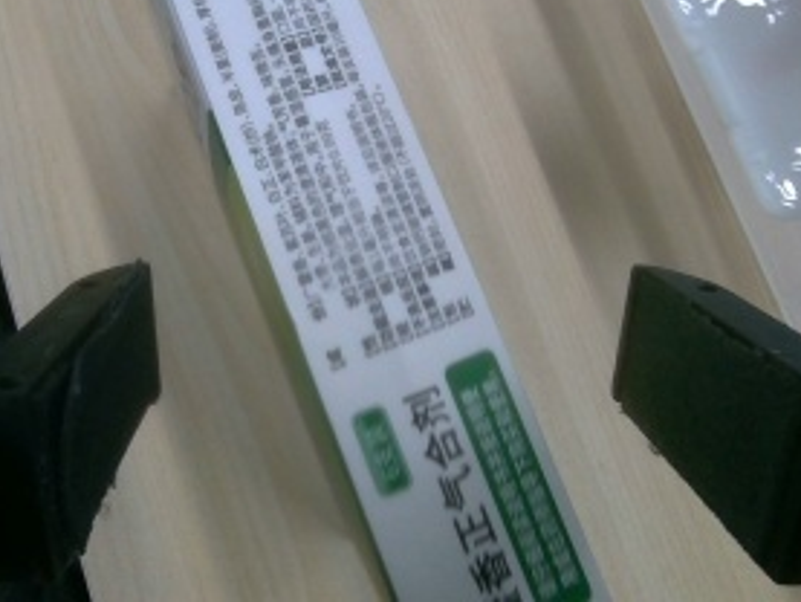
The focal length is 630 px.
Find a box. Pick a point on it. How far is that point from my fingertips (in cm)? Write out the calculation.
Where the fingertips would meet: at (378, 291), depth ≈ 11.2 cm
Box: at (354, 241), depth ≈ 8.8 cm
Ahead = object depth - fingertip depth = 8.8 - 11.2 = -2.4 cm
Right of the fingertips ≈ -0.5 cm
Down from the fingertips ≈ -0.8 cm
Total distance = √(ahead² + right² + down²) = √((-2.4)² + (-0.5)² + (-0.8)²) = 2.6 cm
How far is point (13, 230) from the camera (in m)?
0.172
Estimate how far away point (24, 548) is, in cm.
6.5
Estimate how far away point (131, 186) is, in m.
0.178
